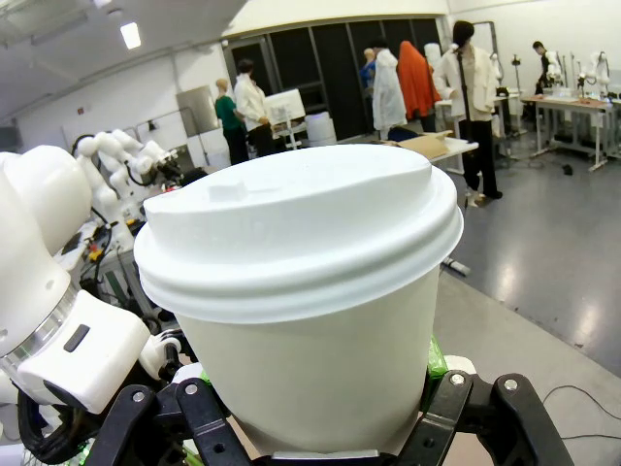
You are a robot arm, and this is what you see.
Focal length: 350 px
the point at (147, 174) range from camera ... 2.07 m
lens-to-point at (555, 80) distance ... 3.67 m
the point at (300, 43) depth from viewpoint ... 5.76 m
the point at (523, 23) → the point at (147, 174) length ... 5.94 m
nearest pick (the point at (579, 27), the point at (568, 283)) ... The point at (568, 283)
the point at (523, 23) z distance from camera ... 4.26 m
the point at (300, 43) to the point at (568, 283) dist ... 5.83 m
